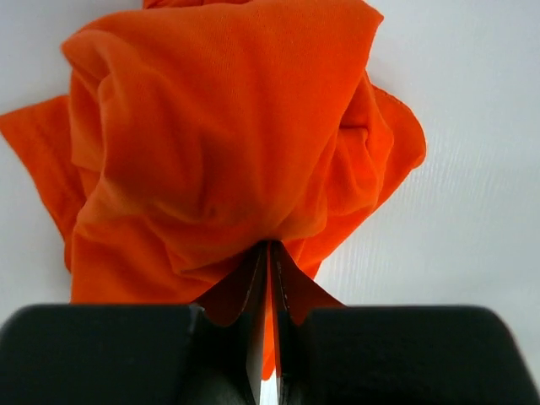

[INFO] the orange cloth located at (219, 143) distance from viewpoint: 0.101 m
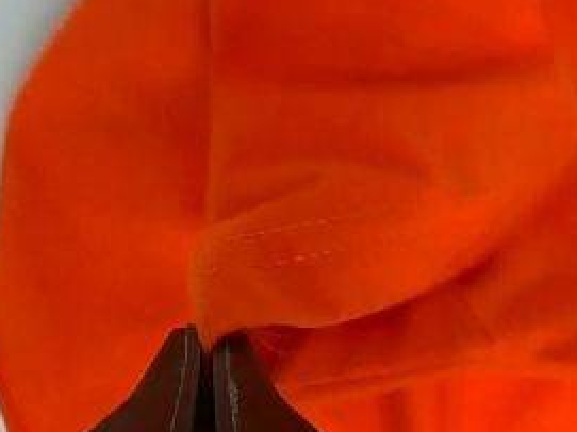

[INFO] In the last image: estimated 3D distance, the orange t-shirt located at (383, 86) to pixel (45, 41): 0.109 m
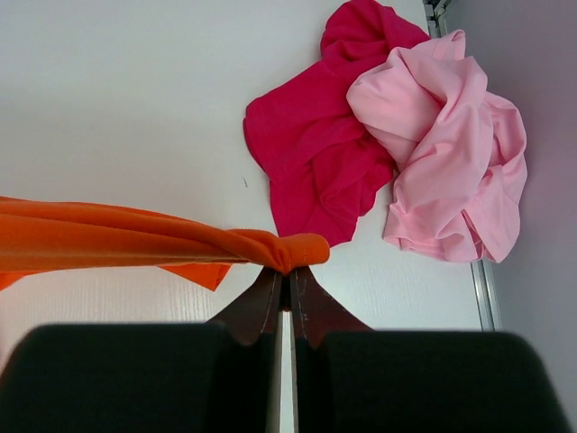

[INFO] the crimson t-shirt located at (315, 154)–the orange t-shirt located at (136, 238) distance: 0.332 m
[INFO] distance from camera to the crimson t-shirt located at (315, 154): 0.430 m
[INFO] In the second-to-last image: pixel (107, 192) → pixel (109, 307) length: 0.036 m
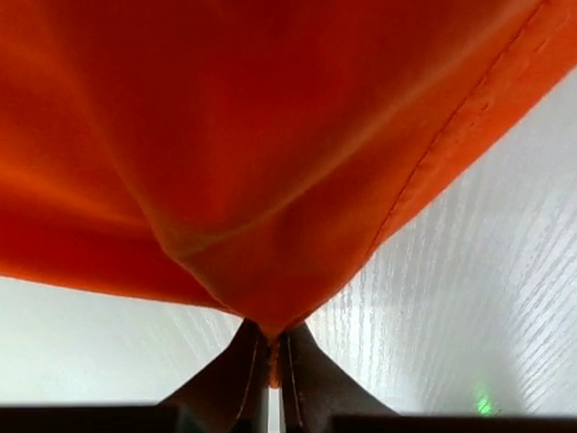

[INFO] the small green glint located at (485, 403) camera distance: 0.216 m
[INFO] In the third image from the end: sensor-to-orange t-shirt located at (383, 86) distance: 0.237 m
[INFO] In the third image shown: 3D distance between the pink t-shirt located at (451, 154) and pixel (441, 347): 0.383 m
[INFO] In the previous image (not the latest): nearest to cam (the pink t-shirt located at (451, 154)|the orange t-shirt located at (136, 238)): The orange t-shirt
